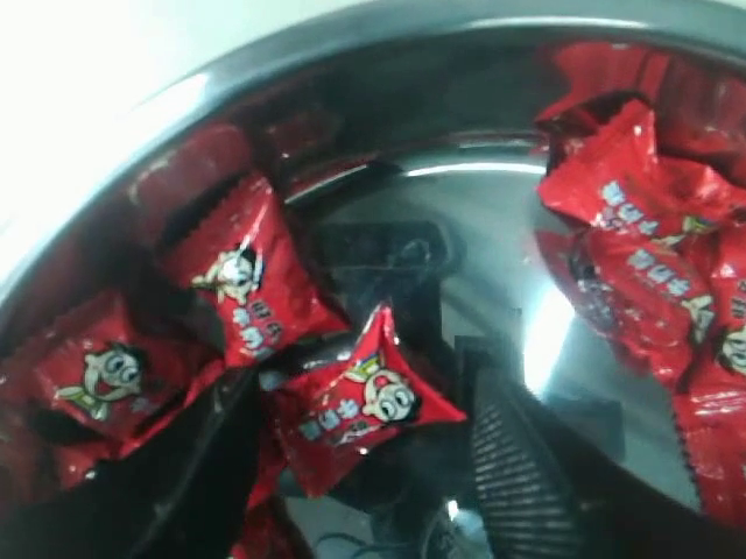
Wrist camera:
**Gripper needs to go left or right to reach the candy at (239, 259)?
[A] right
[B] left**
[B] left

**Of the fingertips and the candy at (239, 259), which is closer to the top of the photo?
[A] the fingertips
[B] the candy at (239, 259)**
[B] the candy at (239, 259)

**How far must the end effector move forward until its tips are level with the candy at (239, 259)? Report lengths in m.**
0.005 m.

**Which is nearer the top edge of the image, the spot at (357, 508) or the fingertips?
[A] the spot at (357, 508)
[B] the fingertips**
[B] the fingertips

